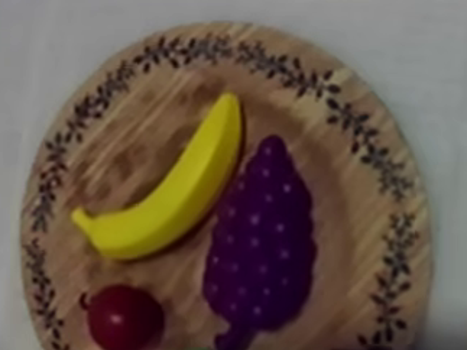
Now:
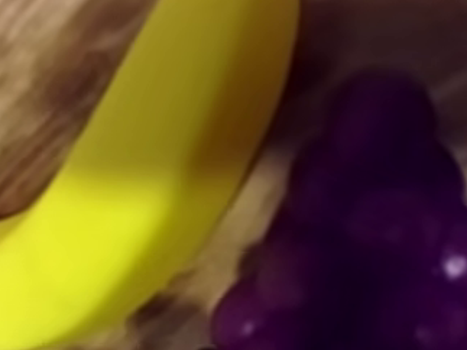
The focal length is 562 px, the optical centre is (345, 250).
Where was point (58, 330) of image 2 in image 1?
[161, 223]
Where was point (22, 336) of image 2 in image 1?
[146, 230]
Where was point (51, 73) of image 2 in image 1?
[162, 157]
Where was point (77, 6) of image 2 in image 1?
[172, 133]
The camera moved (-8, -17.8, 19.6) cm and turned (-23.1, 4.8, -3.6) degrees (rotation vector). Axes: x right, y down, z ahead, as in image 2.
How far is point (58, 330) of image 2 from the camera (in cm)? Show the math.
Match in image 1: (161, 223)
Lens distortion: too large to triangulate
Depth ≈ 10.9 cm
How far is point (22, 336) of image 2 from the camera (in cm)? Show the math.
Match in image 1: (146, 230)
Lens distortion: too large to triangulate
Depth ≈ 11.2 cm
